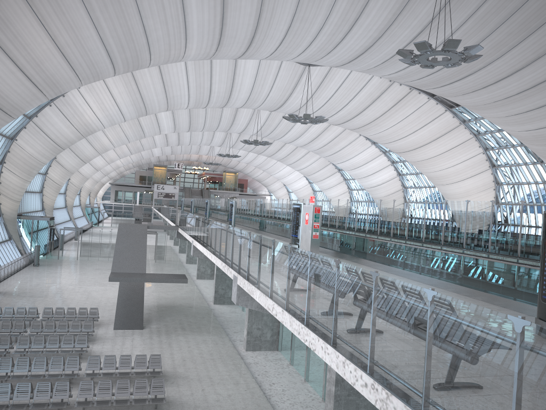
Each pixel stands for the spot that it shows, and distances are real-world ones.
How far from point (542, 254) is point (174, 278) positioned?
18.0m

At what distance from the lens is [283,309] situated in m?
7.78

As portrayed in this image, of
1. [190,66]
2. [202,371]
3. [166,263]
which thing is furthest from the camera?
[166,263]

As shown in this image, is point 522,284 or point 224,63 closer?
point 522,284

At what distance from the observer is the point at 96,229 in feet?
165

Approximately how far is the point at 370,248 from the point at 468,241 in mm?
3113

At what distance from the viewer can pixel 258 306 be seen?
38.1 feet

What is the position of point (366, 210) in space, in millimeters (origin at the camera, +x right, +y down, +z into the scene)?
(3697, 221, 18683)

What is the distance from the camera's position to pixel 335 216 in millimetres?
21586

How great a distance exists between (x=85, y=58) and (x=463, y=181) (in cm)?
4185

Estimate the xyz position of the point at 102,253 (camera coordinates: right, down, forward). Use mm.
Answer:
(-17317, 4944, 47915)

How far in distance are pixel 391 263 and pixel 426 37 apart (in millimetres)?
19827

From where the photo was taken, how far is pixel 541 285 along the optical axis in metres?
7.14

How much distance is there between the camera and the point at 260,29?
2688 centimetres

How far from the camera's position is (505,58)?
29635 millimetres

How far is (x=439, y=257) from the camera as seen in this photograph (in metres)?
11.5

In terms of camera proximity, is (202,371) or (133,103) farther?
(133,103)

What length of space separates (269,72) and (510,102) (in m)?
19.7

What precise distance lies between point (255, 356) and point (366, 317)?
56.3ft

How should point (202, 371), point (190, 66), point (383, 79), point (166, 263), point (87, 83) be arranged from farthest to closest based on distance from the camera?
1. point (166, 263)
2. point (383, 79)
3. point (190, 66)
4. point (87, 83)
5. point (202, 371)

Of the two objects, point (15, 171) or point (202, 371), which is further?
point (15, 171)

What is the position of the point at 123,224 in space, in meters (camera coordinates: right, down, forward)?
(-8.96, 1.17, 28.44)

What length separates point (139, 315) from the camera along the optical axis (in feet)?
82.1
